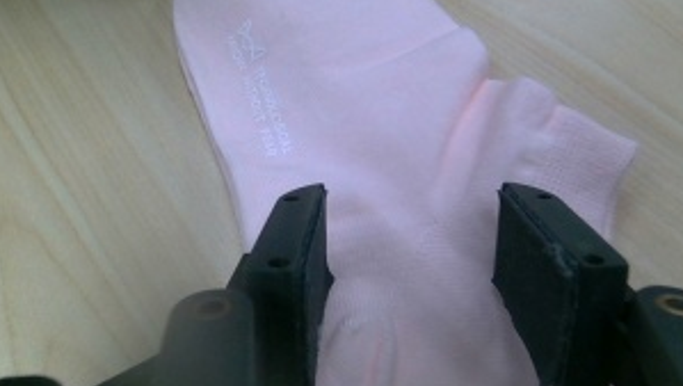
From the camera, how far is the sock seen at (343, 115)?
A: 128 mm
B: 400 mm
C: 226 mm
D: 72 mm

A

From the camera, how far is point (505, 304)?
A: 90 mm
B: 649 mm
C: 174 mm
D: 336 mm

A

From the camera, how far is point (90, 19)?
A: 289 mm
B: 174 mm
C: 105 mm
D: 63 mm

B

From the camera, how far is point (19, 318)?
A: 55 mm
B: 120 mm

B

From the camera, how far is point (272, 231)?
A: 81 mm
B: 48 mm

A

